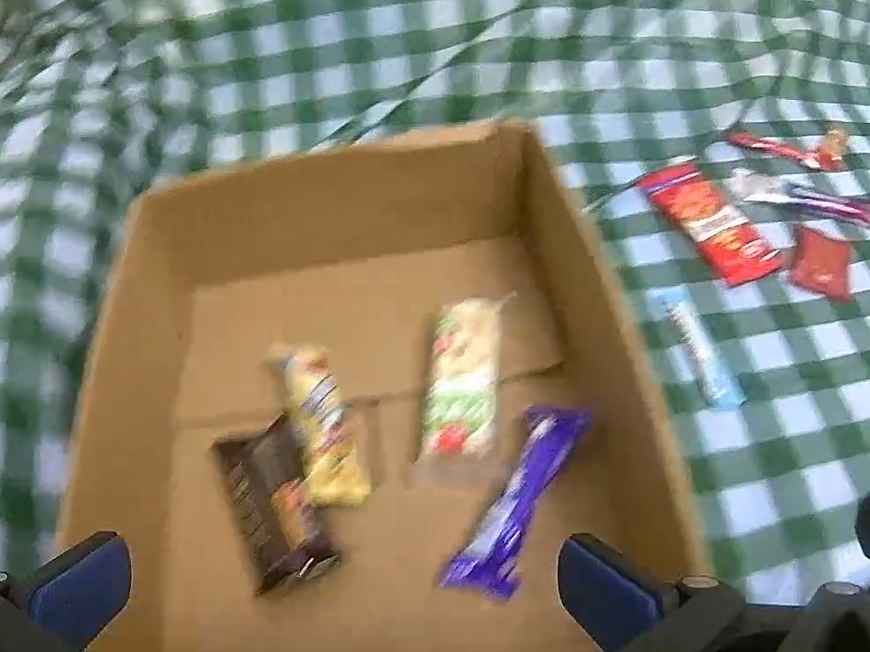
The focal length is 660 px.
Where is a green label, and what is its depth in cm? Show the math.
Location: (460, 391)
Opposite edges: (427, 378), (499, 384)
Apparent span = √((499 − 427)² + (384 − 378)²) = 72 px
True span ≈ 4.2 cm
Distance = focal length × true span ÷ apparent span = 660 × 4.2 ÷ 72 = 38.5 cm
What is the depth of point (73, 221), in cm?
45.3
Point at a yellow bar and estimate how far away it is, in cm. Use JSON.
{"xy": [319, 433], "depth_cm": 37.4}
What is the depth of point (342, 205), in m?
0.448
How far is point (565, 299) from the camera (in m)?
0.386
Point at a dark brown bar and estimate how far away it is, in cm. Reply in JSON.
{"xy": [273, 506], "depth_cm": 36.2}
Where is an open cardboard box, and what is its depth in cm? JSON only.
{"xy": [596, 283], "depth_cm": 32.1}
